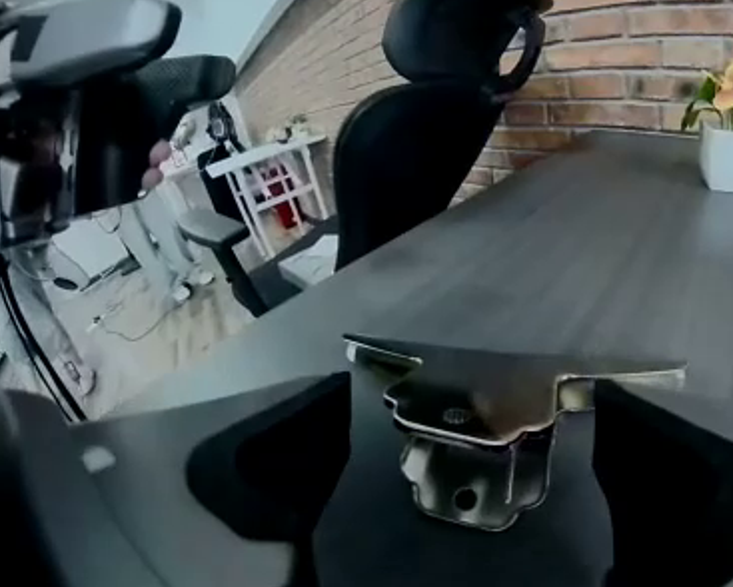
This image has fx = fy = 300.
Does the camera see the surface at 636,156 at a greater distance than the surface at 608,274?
yes

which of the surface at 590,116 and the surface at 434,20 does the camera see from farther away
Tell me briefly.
the surface at 590,116

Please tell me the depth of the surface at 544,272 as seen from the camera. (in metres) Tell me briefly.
0.181 m or so.

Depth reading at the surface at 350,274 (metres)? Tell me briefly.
About 0.264 m from the camera.

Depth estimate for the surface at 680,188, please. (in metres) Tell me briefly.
It's roughly 0.186 m from the lens.

